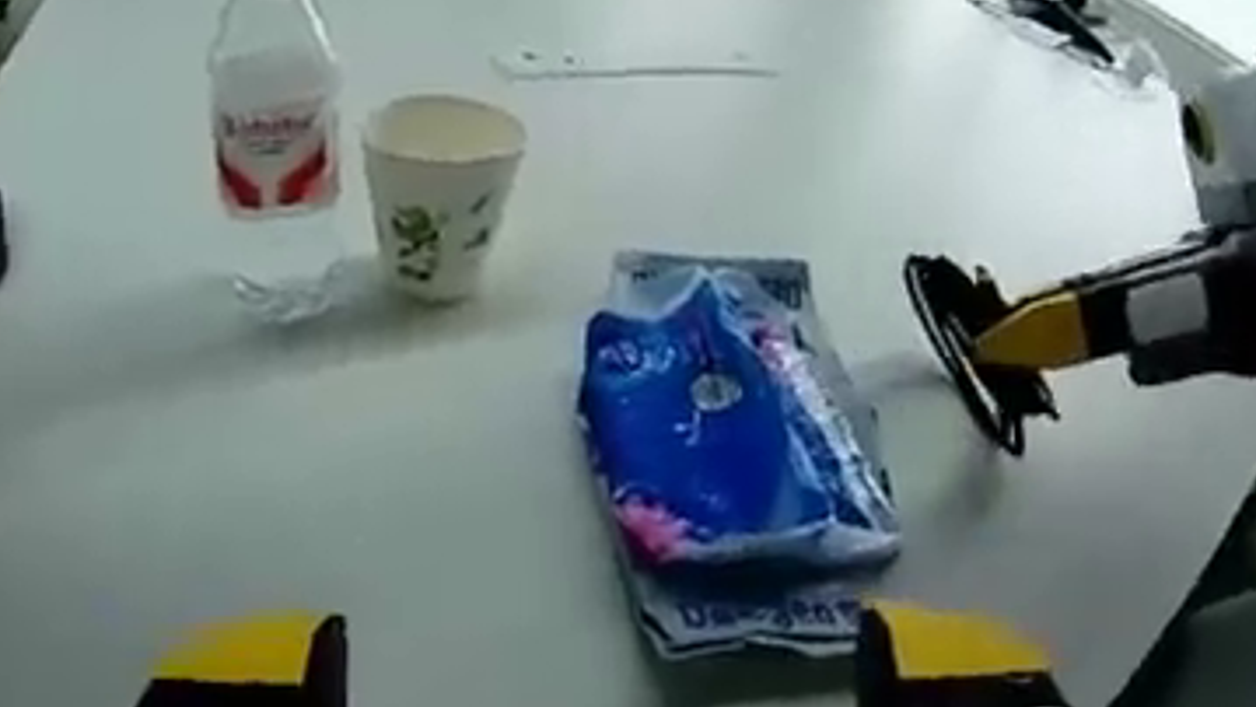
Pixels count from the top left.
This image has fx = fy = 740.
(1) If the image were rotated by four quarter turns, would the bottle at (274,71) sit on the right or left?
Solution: left
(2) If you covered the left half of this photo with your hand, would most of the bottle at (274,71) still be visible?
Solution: no
